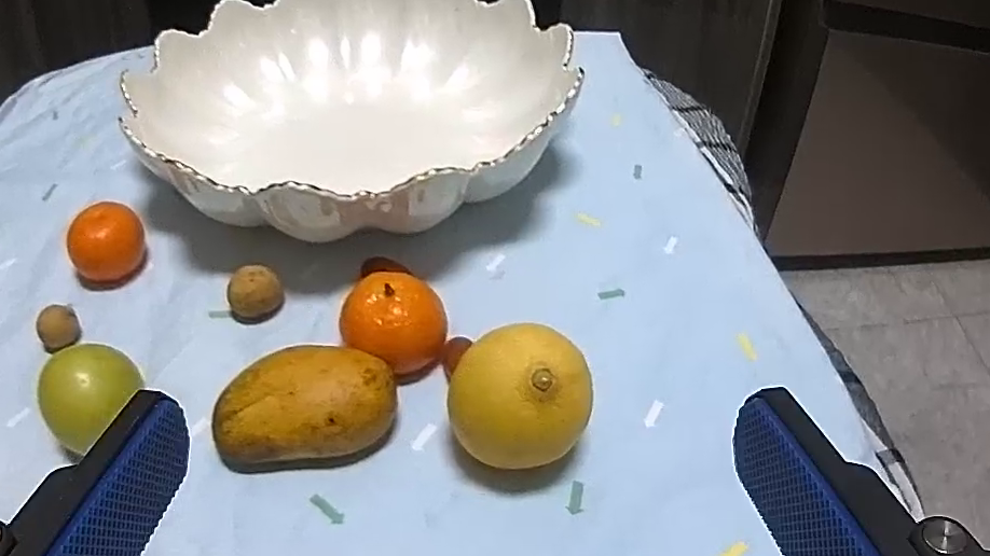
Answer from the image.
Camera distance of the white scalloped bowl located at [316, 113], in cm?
46.4 cm

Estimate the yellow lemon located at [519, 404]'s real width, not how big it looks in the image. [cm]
5.1 cm

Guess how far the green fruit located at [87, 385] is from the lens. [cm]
22.4 cm

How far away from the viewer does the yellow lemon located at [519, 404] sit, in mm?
214 mm

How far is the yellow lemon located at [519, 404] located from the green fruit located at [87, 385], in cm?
16.6 cm

